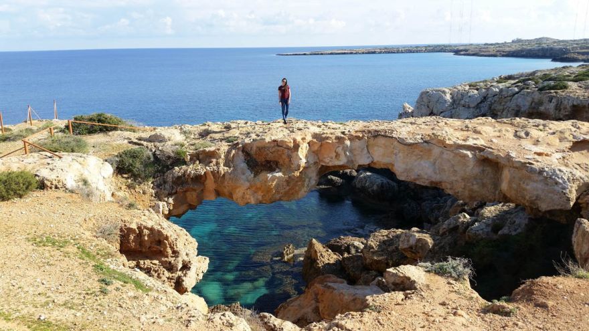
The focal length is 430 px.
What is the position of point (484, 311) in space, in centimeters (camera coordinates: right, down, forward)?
(481, 371, 1077)

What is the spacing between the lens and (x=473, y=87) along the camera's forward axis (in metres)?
43.8

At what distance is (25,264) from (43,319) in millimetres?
2585

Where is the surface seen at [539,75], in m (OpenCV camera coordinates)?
(24.25, -8.96, 42.22)

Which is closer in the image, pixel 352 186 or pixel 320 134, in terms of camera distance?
pixel 320 134

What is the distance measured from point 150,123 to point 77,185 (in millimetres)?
42488

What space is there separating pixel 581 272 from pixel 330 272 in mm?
12030

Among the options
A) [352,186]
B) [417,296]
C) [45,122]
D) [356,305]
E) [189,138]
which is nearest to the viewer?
[417,296]

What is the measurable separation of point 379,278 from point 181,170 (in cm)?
935

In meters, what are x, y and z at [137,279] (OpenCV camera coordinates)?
(-4.14, 3.00, 11.23)

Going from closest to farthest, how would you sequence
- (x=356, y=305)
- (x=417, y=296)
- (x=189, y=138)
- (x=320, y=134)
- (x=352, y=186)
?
(x=417, y=296), (x=356, y=305), (x=320, y=134), (x=189, y=138), (x=352, y=186)

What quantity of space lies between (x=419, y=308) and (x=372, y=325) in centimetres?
166

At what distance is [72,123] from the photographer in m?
24.8

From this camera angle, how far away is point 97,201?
49.1ft

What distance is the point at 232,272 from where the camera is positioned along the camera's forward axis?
23875 mm

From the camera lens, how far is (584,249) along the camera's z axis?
12844 mm

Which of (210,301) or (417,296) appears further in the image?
(210,301)

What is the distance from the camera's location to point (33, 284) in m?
9.77

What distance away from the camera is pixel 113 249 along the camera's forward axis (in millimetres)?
12344

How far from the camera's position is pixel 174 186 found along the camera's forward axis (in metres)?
18.3

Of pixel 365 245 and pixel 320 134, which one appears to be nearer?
pixel 320 134

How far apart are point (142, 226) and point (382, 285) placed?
26.4 ft

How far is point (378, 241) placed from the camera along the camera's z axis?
22031mm
